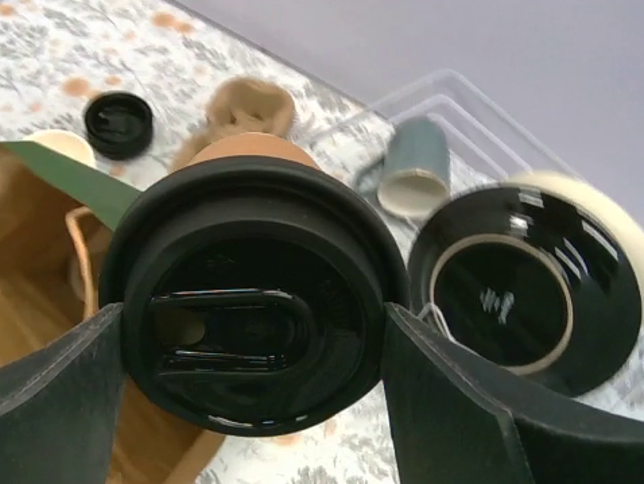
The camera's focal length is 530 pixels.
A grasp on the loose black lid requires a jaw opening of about 8.8 centimeters.
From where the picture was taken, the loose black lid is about 71.1 centimeters away.
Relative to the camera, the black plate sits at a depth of 47.7 centimeters.
